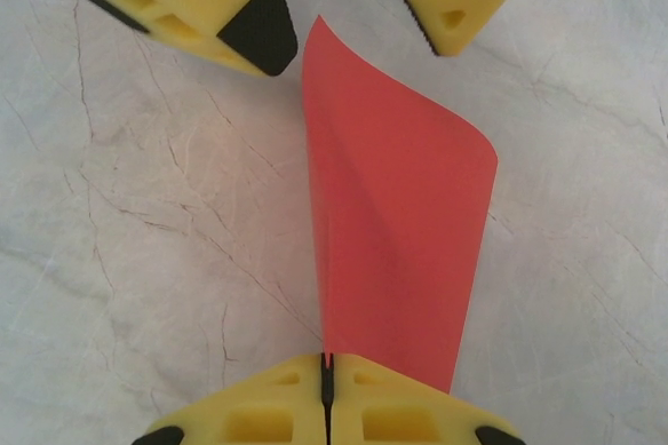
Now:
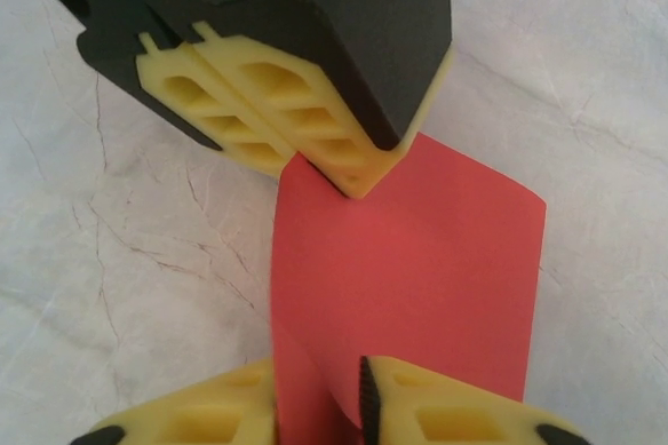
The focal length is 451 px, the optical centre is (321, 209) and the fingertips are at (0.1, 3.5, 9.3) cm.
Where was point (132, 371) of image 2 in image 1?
[126, 316]
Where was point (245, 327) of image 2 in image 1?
[225, 276]
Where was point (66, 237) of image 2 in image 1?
[61, 201]
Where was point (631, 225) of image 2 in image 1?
[582, 178]
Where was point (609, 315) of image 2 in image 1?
[554, 259]
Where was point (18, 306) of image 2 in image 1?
[23, 263]
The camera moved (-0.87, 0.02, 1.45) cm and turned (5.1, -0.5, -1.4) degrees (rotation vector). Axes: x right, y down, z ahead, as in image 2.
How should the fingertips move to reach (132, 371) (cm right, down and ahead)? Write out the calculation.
Match in image 1: (126, 316)
Lens distortion: small
Corrected for the turn = (126, 316) rotated by (-5.1, 0.5, 1.4) degrees = (123, 354)
Disparity in y = 354 − 371 = -17 px
Pixels from centre = 354 − 209 = 145 px
Depth = (focal length × move down − pixels from centre × move ahead) / disparity = (451 × 0.02 − 145 × 1.45) / (-17) = (9.02 − 210.25) / (-17) = -201.23 / (-17) = 11.8 cm
Right of the camera = (x − centre x) × depth / focal length = (132 − 321) × 11.8 / 451 = -4.9 cm
Down from the camera = (y − centre y) × depth / focal length = (371 − 209) × 11.8 / 451 = 4.2 cm
Offset = (right, down, depth) − fingertips = (-4.9, 4.2, 11.8) − (0.1, 3.5, 9.3) = (-5.0, 0.7, 2.5) cm
Between the fingers? no
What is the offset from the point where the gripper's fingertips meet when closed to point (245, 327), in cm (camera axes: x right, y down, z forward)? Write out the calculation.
Match in image 1: (225, 276)
Lens distortion: small
Corrected for the turn = (225, 276) rotated by (-5.1, 0.5, 1.4) degrees = (225, 315)
Disparity in x = 225 − 245 = -20 px
Pixels from centre = 225 − 321 = -96 px
Depth = (focal length × move right − pixels from centre × move ahead) / disparity = (451 × (-0.87) − (-96) × 1.45) / (-20) = (-392.37 − (-139.2)) / (-20) = -253.17 / (-20) = 12.7 cm
Right of the camera = (x − centre x) × depth / focal length = (245 − 321) × 12.7 / 451 = -2.1 cm
Down from the camera = (y − centre y) × depth / focal length = (327 − 209) × 12.7 / 451 = 3.3 cm
Offset = (right, down, depth) − fingertips = (-2.1, 3.3, 12.7) − (0.1, 3.5, 9.3) = (-2.2, -0.2, 3.4) cm
Between the fingers? no
